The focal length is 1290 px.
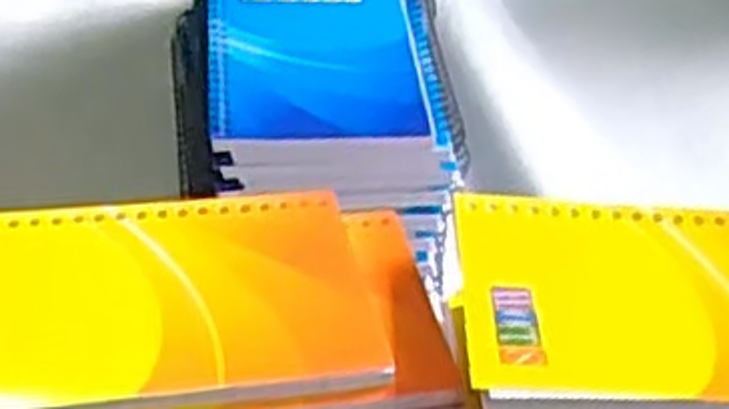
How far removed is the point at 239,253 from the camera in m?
0.381

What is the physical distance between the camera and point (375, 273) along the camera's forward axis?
0.387 metres

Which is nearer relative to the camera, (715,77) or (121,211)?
(121,211)

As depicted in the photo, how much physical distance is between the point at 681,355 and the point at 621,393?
0.94 inches

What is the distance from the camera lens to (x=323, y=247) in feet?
1.283

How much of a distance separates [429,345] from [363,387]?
0.101 ft

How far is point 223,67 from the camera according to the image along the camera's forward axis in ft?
1.634

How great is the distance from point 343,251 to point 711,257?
0.109 m

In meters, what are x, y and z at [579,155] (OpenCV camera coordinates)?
(0.109, -0.025, 0.663)

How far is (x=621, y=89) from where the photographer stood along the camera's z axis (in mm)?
732

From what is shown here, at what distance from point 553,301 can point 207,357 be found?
98 millimetres

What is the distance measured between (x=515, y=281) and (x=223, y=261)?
0.085 meters

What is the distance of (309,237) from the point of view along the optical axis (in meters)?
0.393

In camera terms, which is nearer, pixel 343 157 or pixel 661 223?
pixel 661 223

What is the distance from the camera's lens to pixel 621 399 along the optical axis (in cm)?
34.1

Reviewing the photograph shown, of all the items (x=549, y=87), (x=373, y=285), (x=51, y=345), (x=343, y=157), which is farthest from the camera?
(x=549, y=87)

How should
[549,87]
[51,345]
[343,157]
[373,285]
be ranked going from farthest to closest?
1. [549,87]
2. [343,157]
3. [373,285]
4. [51,345]

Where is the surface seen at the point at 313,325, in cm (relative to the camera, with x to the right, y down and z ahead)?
(-1.4, 3.4, 36.5)

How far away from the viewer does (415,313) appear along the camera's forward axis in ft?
1.250

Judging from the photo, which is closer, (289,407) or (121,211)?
(289,407)

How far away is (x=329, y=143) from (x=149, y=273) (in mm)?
114

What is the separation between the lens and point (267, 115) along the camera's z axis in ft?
1.551

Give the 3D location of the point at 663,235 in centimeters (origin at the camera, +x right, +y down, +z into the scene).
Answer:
(9.0, 0.9, 39.2)
